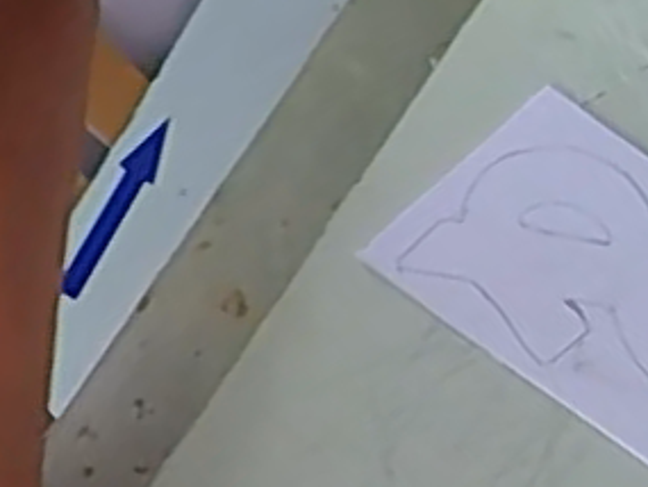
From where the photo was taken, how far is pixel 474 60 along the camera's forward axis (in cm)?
45.8

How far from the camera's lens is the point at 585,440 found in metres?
0.374

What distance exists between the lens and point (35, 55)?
307mm

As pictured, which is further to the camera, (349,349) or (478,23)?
(478,23)

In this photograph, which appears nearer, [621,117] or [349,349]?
[349,349]

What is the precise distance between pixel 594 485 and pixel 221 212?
0.493ft

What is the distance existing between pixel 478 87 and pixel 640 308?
0.101 metres

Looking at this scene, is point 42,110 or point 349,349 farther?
point 349,349

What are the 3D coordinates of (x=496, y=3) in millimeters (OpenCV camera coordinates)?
(61, -85, 472)

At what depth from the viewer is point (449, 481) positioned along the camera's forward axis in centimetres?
36.7

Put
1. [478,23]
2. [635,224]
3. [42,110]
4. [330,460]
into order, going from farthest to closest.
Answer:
[478,23], [635,224], [330,460], [42,110]

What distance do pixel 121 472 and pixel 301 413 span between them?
0.054m

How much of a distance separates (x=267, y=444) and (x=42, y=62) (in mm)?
129

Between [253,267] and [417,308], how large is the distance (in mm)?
54

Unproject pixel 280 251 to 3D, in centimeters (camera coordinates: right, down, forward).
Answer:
(-1.3, 0.3, 42.4)

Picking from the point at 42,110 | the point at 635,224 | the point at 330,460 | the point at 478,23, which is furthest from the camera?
the point at 478,23

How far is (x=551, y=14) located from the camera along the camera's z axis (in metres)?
0.467

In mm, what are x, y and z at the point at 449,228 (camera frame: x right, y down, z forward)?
(39, -5, 415)

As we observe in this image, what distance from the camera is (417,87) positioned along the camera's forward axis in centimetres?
46.1

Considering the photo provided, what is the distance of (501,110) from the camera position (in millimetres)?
445

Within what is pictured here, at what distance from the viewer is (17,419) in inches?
12.10

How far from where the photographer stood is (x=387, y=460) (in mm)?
371

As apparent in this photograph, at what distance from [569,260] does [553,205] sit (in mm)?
20
